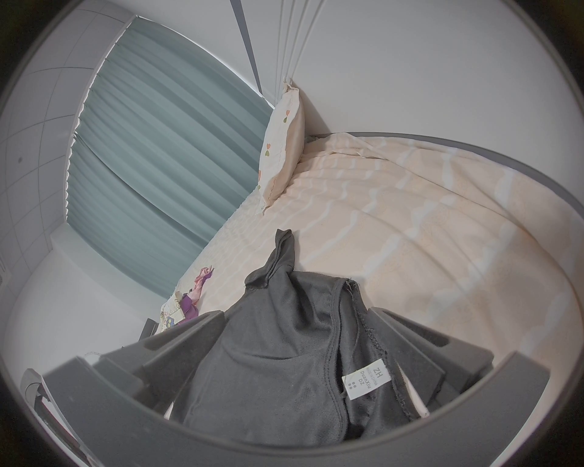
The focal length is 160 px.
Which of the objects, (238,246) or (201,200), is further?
(201,200)

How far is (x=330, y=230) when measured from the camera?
0.248 meters

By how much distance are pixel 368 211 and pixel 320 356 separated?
18.9 centimetres

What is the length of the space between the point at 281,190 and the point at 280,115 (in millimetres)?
249

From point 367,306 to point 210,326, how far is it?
13.5 cm

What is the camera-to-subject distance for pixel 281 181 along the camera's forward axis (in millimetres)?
517

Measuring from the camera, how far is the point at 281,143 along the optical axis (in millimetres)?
448

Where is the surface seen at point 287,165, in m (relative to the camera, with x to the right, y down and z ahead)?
(-0.012, -0.223, 0.493)

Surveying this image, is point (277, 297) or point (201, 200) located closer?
point (277, 297)

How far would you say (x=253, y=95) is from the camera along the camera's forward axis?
1072 millimetres

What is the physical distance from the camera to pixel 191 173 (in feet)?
4.360

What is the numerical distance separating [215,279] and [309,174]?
0.492 metres

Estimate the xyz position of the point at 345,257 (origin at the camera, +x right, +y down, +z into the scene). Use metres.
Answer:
(0.069, 0.031, 0.193)

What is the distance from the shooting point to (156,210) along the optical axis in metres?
1.448

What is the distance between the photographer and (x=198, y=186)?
4.633 feet

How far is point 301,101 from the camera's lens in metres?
0.380

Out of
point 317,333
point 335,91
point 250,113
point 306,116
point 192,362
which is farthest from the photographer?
point 250,113

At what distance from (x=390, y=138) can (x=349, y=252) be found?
220mm

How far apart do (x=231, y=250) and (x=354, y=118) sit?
567 mm

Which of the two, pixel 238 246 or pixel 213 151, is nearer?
pixel 238 246

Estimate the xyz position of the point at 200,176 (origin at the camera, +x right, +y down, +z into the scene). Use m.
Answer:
(-0.892, -0.562, 1.364)

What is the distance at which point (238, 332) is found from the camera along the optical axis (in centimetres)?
24.8

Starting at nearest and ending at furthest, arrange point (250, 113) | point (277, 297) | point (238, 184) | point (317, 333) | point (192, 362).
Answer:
1. point (192, 362)
2. point (317, 333)
3. point (277, 297)
4. point (250, 113)
5. point (238, 184)
